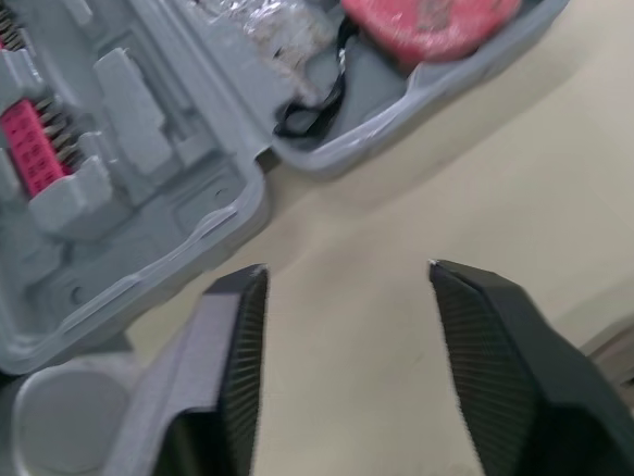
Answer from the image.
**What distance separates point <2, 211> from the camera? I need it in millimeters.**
Roughly 175 millimeters from the viewpoint.

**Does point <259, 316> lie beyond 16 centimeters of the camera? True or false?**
false

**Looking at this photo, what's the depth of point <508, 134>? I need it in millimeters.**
The camera is 162 millimeters from point <508, 134>.

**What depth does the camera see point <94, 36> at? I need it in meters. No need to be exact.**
The depth is 0.19 meters.

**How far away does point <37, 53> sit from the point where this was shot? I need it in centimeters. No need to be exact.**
Close to 20 centimeters.

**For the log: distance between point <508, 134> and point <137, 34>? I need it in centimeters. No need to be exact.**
My estimate is 16 centimeters.

